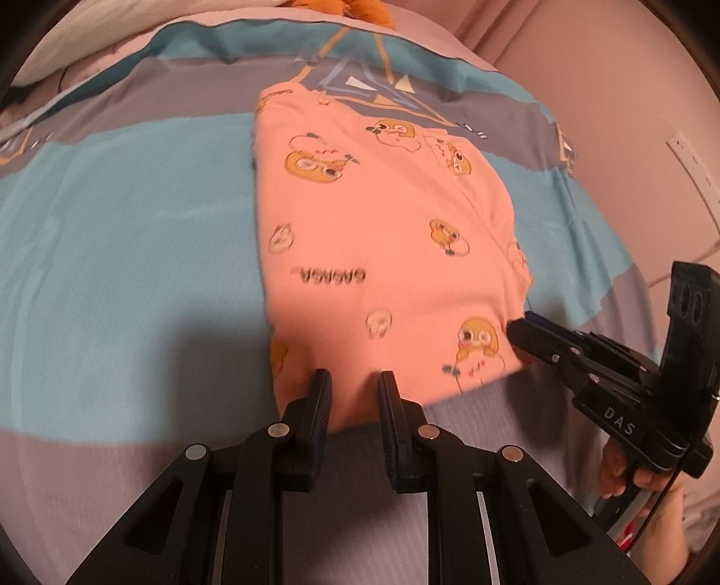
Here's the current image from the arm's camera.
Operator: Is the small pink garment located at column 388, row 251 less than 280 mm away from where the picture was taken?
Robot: yes
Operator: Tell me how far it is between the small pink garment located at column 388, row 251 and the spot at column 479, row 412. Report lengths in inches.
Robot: 4.1 in
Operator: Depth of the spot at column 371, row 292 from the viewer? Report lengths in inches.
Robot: 5.0 in
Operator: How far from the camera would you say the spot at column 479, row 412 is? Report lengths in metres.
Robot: 0.142 m
